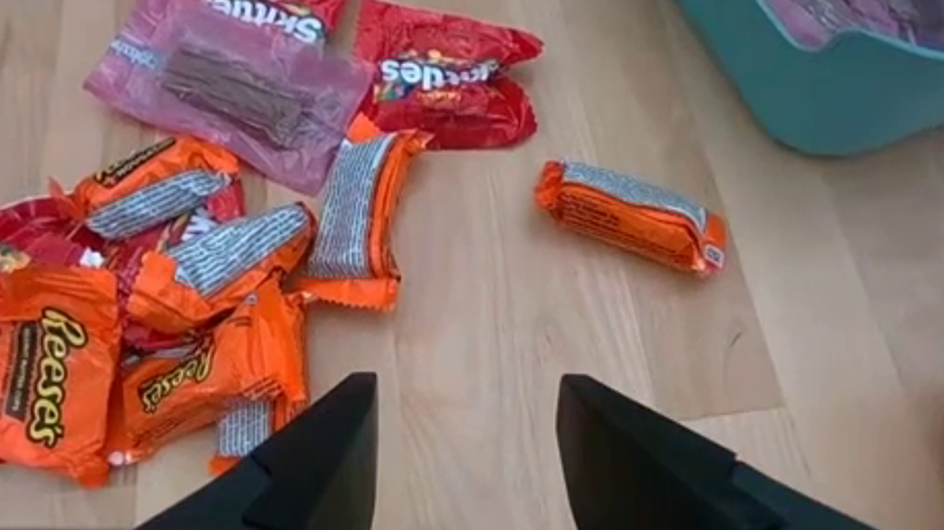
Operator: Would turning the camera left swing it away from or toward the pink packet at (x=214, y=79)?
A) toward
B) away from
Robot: A
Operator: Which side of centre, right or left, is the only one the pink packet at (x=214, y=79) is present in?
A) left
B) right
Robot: A
